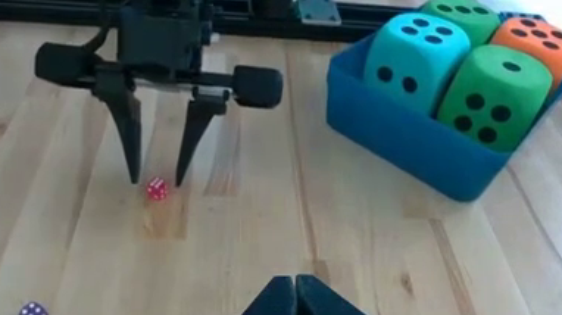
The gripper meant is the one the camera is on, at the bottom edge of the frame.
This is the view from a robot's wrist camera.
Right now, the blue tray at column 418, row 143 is 35.6 cm from the gripper tips.
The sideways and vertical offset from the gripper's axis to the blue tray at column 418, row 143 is 13.2 cm right and 2.9 cm down.
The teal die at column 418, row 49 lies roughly 40.7 cm from the fingertips.
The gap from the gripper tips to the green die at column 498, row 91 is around 40.0 cm.
